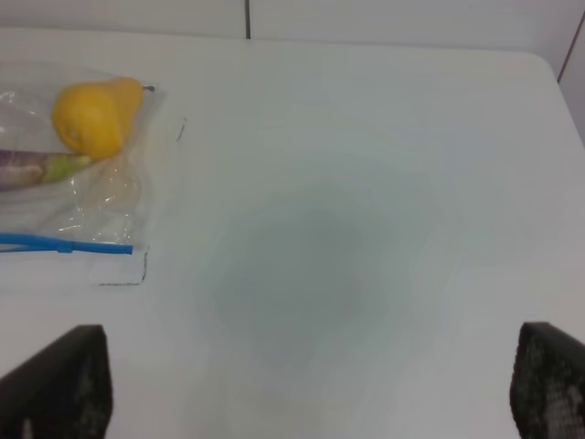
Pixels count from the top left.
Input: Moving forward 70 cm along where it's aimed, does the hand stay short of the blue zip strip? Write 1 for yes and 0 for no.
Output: 0
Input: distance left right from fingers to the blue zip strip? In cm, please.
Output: left: 19.4
